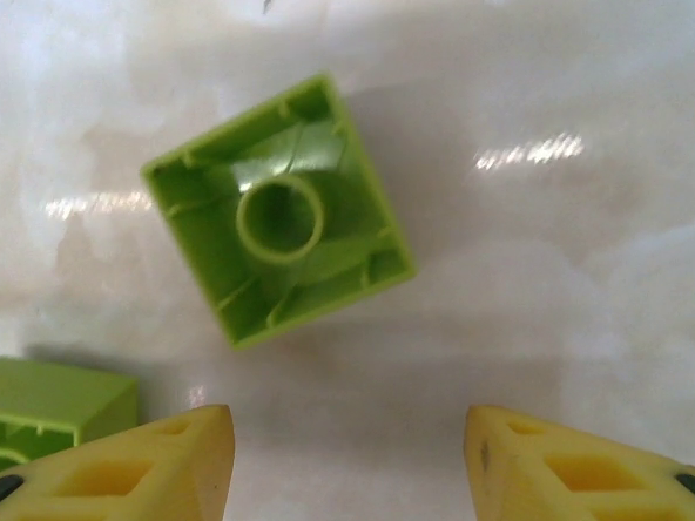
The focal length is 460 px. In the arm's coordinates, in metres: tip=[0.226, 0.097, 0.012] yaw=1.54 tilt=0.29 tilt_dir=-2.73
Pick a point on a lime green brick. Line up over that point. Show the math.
Lime green brick: pixel (271, 202)
Where the gripper would land: (352, 416)
Error right in the image ≈ -0.014 m
Error up in the image ≈ 0.046 m
Image right, in the arm's axes = (cos(yaw), sin(yaw)) = (cos(1.54), sin(1.54)) = (0.031, 1.000)
Image up, in the arm's axes = (-sin(yaw), cos(yaw)) = (-1.000, 0.031)
Move = error right · image right + error up · image up = -0.014 · (0.031, 1.000) + 0.046 · (-1.000, 0.031) = (-0.046, -0.013) m
New position = tip + move = (0.226, 0.097) + (-0.046, -0.013) = (0.180, 0.084) m
Length of the move = √((-0.046)² + (-0.013)²) = 0.048 m
Lined up before moving (within 0.02 m)? 0.048 ≥ 0.02, so no
